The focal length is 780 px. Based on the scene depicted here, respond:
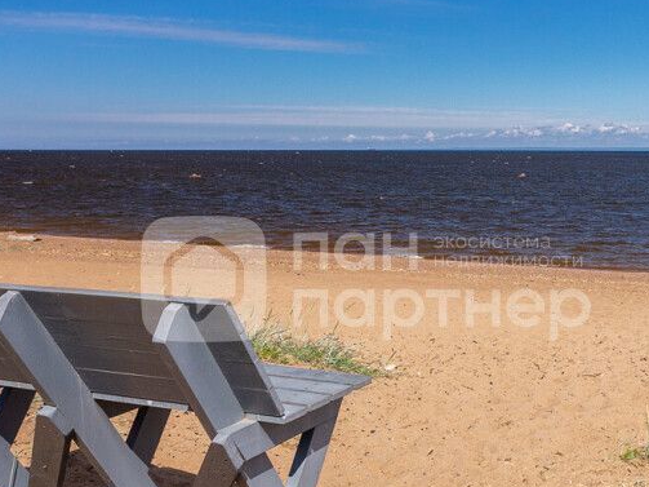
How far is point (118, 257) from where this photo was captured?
17.2m

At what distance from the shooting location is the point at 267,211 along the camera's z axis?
3439 centimetres

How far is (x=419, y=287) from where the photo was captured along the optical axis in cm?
1312

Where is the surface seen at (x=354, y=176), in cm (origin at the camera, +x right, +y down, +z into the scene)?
(287, -636, 7387)

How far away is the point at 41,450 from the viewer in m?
3.26

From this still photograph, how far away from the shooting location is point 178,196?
42.9m

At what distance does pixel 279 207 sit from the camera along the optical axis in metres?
36.4

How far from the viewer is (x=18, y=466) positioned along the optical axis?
3.54m

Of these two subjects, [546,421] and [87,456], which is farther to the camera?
[546,421]

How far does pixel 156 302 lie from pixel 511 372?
5150 millimetres

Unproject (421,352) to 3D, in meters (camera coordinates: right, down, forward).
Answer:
(0.99, 1.10, 7.90)

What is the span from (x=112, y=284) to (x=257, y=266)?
4250 millimetres

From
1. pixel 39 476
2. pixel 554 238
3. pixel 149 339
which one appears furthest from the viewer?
pixel 554 238

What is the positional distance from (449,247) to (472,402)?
1608 centimetres

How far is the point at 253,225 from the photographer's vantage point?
94.1ft

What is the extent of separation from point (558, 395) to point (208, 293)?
6895 mm

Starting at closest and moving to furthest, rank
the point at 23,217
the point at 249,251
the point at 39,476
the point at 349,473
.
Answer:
the point at 39,476 → the point at 349,473 → the point at 249,251 → the point at 23,217

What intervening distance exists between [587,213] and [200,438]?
30603 mm

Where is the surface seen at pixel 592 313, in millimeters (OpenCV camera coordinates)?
(3737, 971, 10656)

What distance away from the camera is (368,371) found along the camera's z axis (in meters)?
6.82

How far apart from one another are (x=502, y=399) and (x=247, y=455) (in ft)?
12.5

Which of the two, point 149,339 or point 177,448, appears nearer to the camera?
point 149,339

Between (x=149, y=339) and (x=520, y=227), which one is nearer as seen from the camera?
(x=149, y=339)
